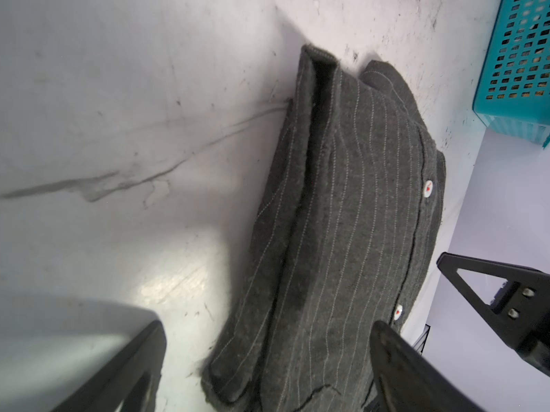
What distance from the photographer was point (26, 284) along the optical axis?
2.51 inches

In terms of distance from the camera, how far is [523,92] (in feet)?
1.116

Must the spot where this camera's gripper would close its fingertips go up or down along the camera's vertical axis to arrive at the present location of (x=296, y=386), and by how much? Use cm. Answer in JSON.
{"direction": "down", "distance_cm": 3.4}

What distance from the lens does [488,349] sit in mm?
589

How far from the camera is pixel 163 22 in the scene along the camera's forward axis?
71mm

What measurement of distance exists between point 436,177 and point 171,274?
7.85 inches

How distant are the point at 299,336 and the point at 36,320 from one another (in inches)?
3.63

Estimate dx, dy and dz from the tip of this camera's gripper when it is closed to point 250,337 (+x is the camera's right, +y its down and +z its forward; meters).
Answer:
(-0.008, 0.001, 0.002)

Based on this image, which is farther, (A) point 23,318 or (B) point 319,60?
(B) point 319,60

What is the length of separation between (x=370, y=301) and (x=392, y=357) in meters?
0.066

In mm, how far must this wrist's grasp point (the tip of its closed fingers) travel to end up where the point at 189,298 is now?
38

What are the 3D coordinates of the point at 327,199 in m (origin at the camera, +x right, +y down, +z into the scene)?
(0.021, -0.002, 0.095)

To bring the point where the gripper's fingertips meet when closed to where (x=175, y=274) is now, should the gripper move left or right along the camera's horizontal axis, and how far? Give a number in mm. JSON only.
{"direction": "left", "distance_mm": 38}

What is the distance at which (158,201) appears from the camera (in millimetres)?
83

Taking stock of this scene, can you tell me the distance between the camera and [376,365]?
3.60 inches

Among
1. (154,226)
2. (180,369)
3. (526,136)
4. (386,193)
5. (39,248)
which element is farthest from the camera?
(526,136)

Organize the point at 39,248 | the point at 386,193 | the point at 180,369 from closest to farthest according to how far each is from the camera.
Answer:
the point at 39,248
the point at 180,369
the point at 386,193

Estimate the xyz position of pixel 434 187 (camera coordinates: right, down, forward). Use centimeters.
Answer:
(12.2, -1.4, 18.1)

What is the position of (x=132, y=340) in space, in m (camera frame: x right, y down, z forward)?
(-0.049, 0.044, 0.079)

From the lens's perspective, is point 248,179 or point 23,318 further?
point 248,179

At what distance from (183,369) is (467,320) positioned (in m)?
0.766

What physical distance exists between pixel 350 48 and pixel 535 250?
2.285 ft

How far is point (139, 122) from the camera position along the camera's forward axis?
0.073 m

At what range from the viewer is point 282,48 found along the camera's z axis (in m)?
0.103

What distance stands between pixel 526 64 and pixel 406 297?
39.3 cm

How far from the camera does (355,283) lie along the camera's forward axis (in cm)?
13.0

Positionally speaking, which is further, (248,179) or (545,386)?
(545,386)
